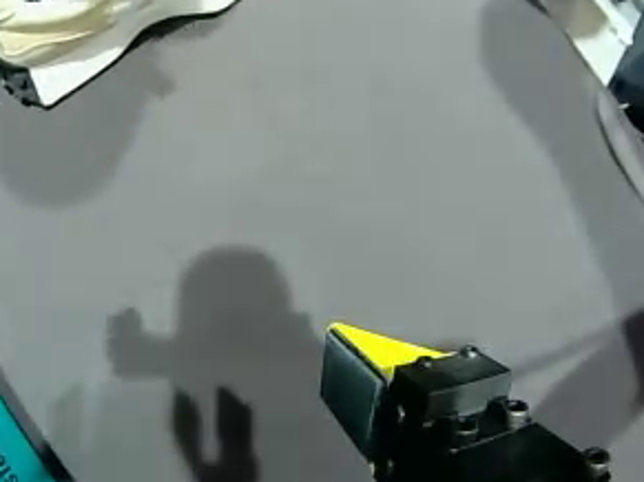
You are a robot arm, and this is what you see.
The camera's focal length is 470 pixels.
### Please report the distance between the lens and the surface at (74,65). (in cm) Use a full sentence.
In camera coordinates, the surface at (74,65) has a depth of 27.9 centimeters.

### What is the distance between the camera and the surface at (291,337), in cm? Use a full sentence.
The depth of the surface at (291,337) is 30.8 centimeters.

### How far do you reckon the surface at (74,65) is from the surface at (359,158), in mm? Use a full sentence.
The segment joining the surface at (74,65) and the surface at (359,158) has a length of 219 millimeters.

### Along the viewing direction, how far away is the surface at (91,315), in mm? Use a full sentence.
The z-distance from the camera to the surface at (91,315) is 275 millimeters.

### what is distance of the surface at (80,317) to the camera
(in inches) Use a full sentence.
The camera sees the surface at (80,317) at a depth of 10.7 inches.

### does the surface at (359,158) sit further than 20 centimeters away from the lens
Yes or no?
yes

